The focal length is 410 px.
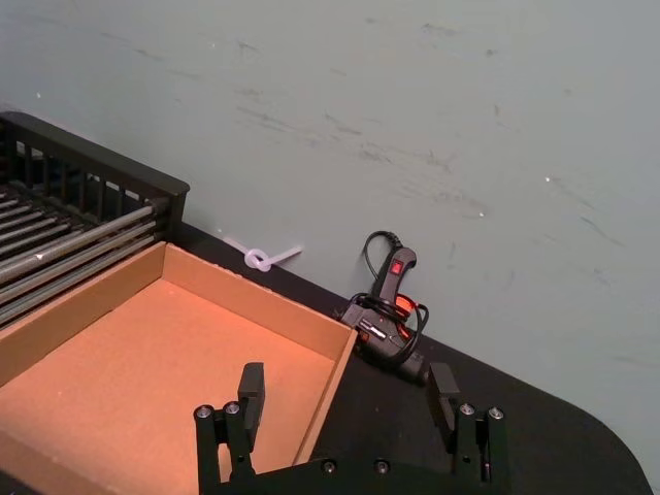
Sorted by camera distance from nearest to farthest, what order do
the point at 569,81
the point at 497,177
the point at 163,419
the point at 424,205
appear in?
the point at 163,419 < the point at 569,81 < the point at 497,177 < the point at 424,205

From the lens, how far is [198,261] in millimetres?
375

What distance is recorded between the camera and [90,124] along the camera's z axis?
49.8cm

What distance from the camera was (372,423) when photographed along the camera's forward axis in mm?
324

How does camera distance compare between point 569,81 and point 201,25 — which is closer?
point 569,81

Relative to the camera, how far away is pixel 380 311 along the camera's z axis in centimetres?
37.8

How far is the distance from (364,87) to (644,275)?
30.4 cm

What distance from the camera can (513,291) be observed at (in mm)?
402

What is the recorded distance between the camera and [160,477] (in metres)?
0.238

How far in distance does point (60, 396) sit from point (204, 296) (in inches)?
5.78

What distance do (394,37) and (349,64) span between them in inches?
1.81

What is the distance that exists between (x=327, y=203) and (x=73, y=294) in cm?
24.4

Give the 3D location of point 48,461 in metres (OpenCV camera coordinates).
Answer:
(-0.138, 0.102, 0.196)

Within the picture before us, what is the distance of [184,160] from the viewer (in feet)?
1.546

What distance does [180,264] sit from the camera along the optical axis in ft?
1.255

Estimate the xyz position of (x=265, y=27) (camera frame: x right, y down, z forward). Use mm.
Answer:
(-64, -216, 385)

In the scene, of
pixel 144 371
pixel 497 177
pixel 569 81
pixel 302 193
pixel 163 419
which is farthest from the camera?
pixel 302 193

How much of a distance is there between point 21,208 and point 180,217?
6.52 inches

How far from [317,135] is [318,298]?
174 mm

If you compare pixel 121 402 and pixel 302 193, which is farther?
pixel 302 193

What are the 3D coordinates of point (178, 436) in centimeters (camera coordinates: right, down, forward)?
(-10.0, 12.0, 26.3)

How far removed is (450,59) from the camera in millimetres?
346

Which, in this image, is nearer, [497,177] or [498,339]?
[497,177]
